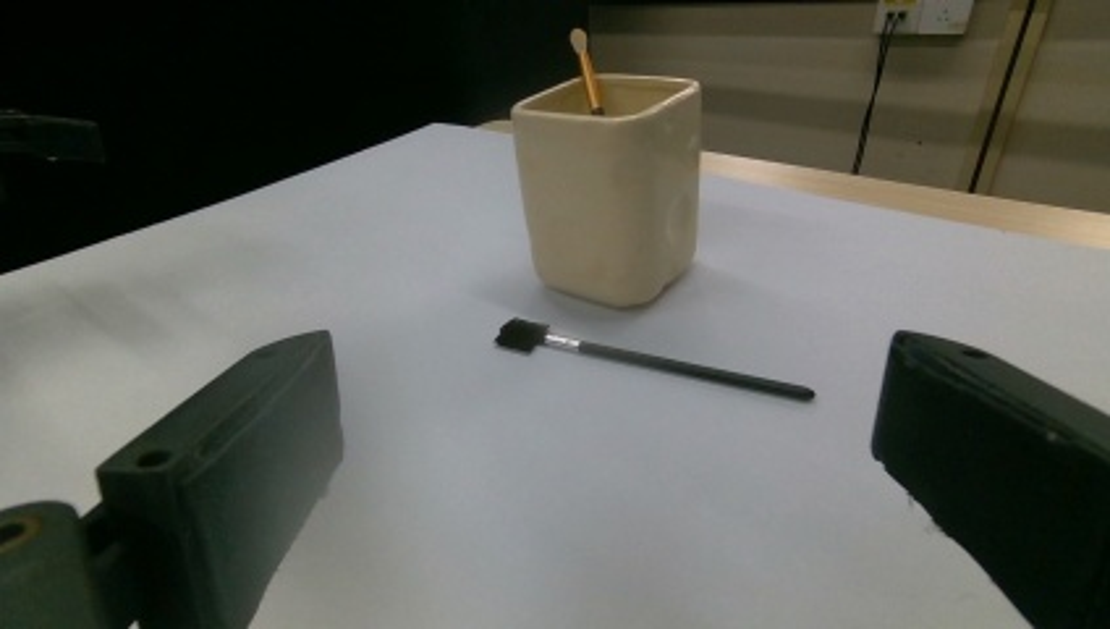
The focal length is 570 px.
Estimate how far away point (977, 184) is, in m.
1.29
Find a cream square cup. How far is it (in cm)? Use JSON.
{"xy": [608, 192], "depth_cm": 28.0}
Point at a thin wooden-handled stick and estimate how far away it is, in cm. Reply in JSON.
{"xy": [585, 69], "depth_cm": 33.3}
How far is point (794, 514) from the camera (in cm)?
20.7
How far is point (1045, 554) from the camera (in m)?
0.07
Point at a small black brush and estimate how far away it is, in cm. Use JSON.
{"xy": [653, 357], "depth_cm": 28.4}
